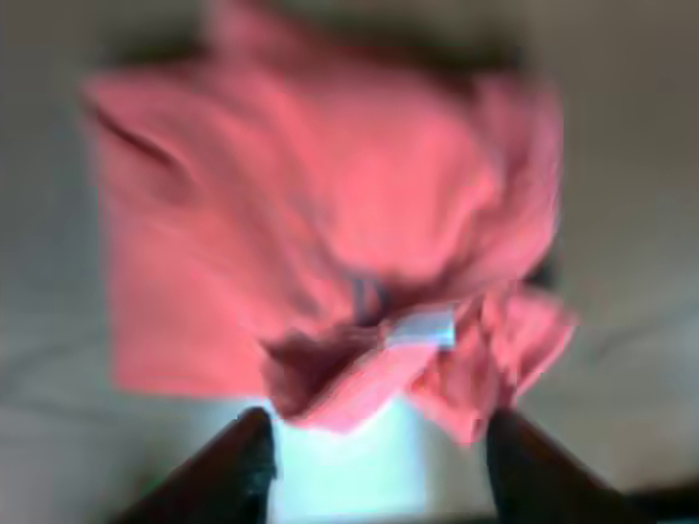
Measured from the camera, point (182, 425) sits behind point (455, 415) by 5.7 cm.
Measured from the camera, point (613, 53) sits behind point (516, 446) by 18.2 cm.
From where the picture was taken, point (66, 255) is about 26.9 cm away.
From the viewpoint of this photo, point (415, 281) is 23.5 cm away.
